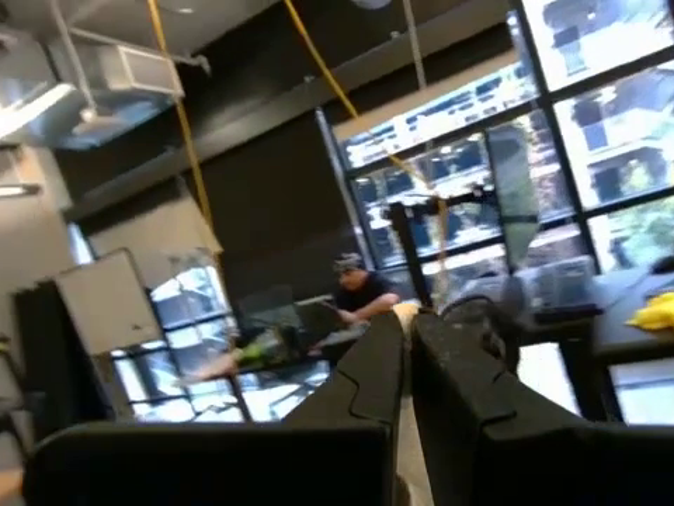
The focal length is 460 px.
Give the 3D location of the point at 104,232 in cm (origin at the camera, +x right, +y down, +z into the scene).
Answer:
(-219.7, -19.3, 443.2)

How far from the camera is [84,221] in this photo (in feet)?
14.753

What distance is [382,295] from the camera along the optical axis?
2.911 metres

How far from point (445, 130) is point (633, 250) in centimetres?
154.0

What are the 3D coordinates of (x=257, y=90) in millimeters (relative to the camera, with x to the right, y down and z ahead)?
(-614, -1269, 3602)

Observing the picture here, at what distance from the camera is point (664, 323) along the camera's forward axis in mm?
974

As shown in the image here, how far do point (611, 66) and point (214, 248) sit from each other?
3.306m

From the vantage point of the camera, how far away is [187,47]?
3603 millimetres

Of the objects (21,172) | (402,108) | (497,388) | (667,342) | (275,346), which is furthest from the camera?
(21,172)

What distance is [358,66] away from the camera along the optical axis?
330.8 cm

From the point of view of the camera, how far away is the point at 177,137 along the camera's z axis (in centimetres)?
394.3

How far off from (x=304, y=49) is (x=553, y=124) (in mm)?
1882

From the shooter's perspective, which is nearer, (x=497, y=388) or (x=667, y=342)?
(x=497, y=388)

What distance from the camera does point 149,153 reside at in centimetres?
407.8

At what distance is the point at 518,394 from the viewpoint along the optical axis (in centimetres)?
6.4

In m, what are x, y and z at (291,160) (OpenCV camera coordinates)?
(-0.351, -0.723, 3.611)

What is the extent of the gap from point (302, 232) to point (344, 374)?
3.621 meters

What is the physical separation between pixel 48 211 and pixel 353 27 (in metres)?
3.209

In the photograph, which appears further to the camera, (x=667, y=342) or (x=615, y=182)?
(x=615, y=182)

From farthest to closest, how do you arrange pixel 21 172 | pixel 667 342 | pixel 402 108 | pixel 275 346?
pixel 21 172 → pixel 402 108 → pixel 275 346 → pixel 667 342

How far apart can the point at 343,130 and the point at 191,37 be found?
1.333 meters

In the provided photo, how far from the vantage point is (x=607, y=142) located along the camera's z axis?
9.589ft

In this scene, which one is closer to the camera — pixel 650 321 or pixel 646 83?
pixel 650 321
